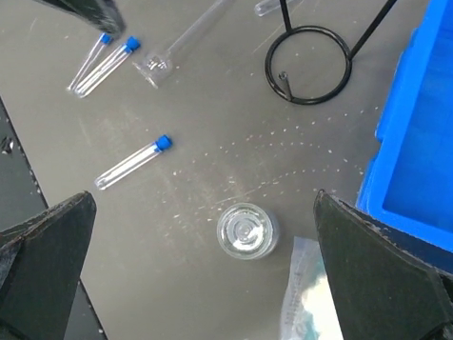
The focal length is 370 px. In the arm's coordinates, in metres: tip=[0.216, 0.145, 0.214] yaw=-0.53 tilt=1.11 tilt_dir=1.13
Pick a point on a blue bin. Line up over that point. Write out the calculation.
Blue bin: at (451, 140)
Spot straight below the gripper: (234, 219)
Offset right in the image ≈ 0.182 m
Offset up in the image ≈ 0.071 m
Image right, in the arm's axes = (cos(yaw), sin(yaw)) = (cos(-0.53), sin(-0.53)) = (0.863, -0.506)
Image up, in the arm's axes = (-sin(yaw), cos(yaw)) = (0.506, 0.863)
Move = offset right × image right + offset up × image up = 0.182 × (0.863, -0.506) + 0.071 × (0.506, 0.863) = (0.193, -0.031) m
New position = tip + move = (0.216, 0.145) + (0.193, -0.031) = (0.409, 0.114) m
Length of the move = √(0.193² + (-0.031)²) = 0.195 m
Lined up before moving (within 0.02 m)? 0.195 ≥ 0.02, so no
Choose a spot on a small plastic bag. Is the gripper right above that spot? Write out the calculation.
Small plastic bag: at (313, 311)
Spot straight below the gripper: (234, 219)
Offset right in the image ≈ 0.058 m
Offset up in the image ≈ -0.071 m
Image right, in the arm's axes = (cos(yaw), sin(yaw)) = (cos(-0.53), sin(-0.53)) = (0.863, -0.506)
Image up, in the arm's axes = (-sin(yaw), cos(yaw)) = (0.506, 0.863)
Move = offset right × image right + offset up × image up = 0.058 × (0.863, -0.506) + (-0.071) × (0.506, 0.863) = (0.014, -0.091) m
New position = tip + move = (0.216, 0.145) + (0.014, -0.091) = (0.230, 0.054) m
Length of the move = √(0.014² + (-0.091)²) = 0.092 m
Lined up (within 0.02 m)? 0.092 ≥ 0.02, so no
